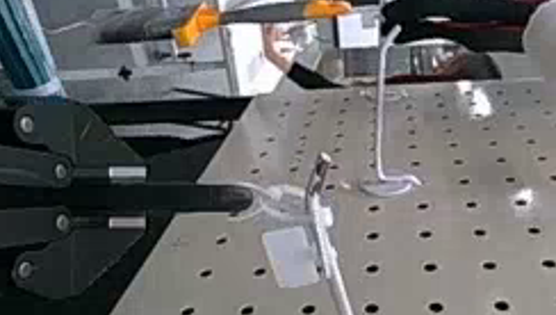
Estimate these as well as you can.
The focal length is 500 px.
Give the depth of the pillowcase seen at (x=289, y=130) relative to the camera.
I'd need a view that shows the pillowcase, and this one doesn't.
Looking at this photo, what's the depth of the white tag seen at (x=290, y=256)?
The photo places the white tag seen at (x=290, y=256) at a depth of 0.147 m.
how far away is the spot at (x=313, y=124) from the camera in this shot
In this image, the depth of the spot at (x=313, y=124) is roughly 0.436 m.
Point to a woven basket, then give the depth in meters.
No woven basket in view, so I can't say.
